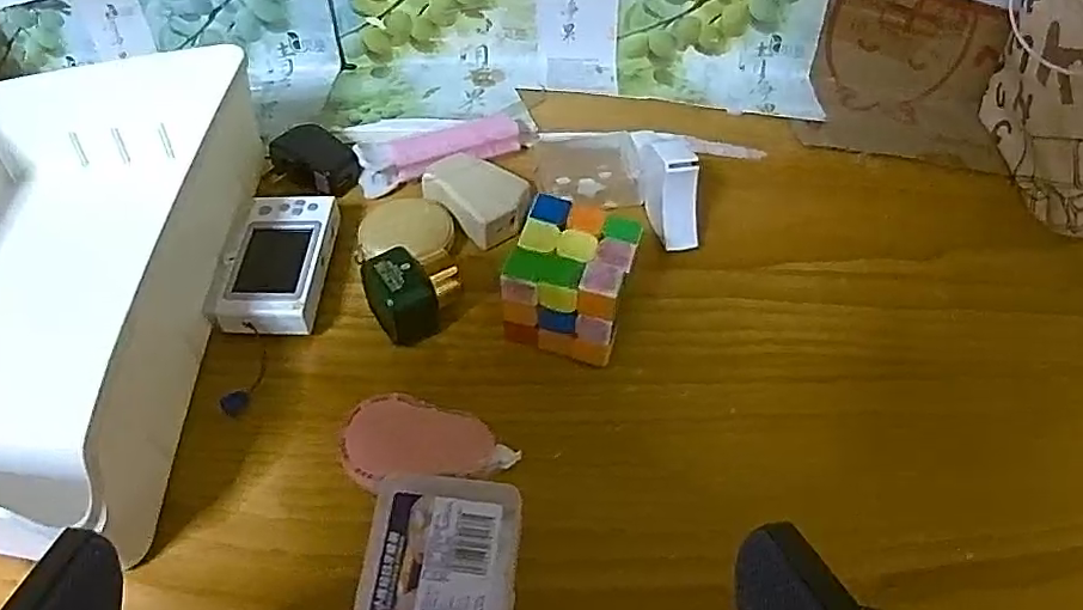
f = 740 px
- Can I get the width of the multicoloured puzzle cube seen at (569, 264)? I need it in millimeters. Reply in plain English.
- The true width of the multicoloured puzzle cube seen at (569, 264) is 54 mm.
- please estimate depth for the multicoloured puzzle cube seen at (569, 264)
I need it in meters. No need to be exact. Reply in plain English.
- From the viewpoint of this photo, the multicoloured puzzle cube seen at (569, 264) is 0.33 m away.
